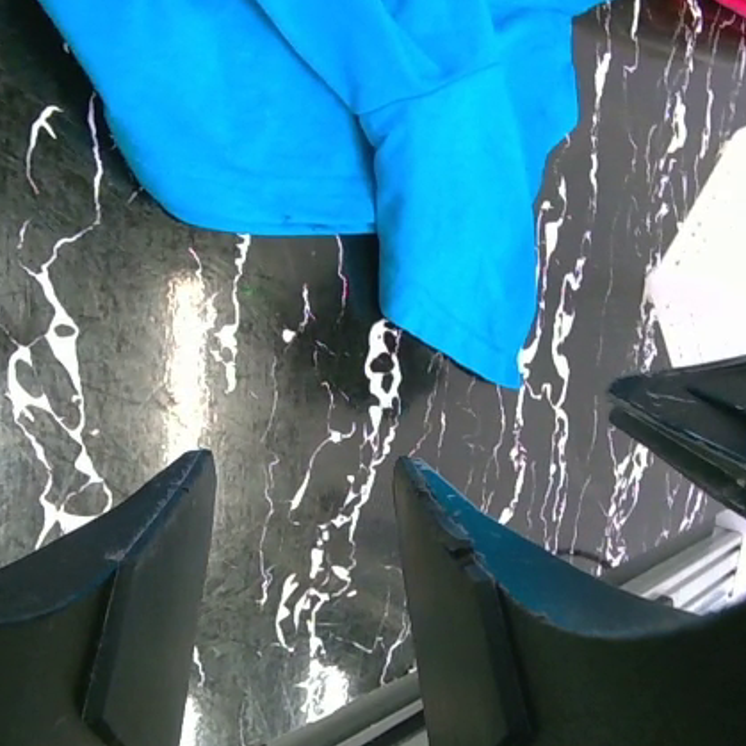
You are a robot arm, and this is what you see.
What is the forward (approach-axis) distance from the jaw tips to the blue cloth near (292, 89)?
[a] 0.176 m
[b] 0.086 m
a
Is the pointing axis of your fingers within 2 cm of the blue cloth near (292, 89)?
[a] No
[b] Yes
b
